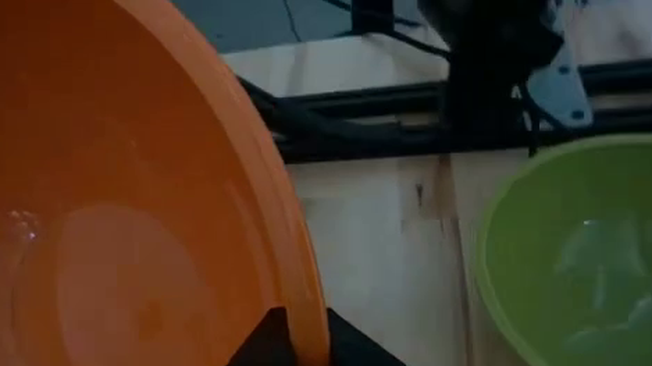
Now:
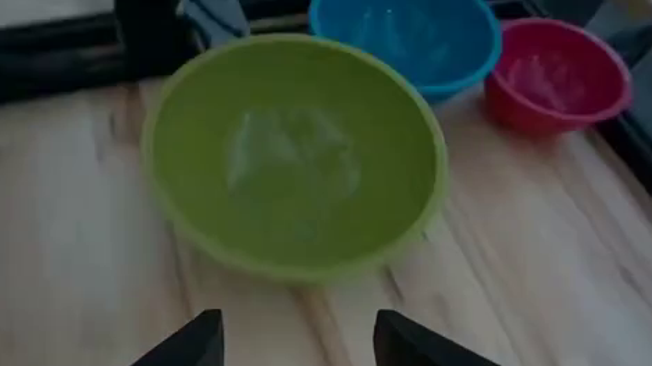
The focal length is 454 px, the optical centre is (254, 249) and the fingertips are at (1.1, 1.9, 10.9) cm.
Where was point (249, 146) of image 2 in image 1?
[583, 253]
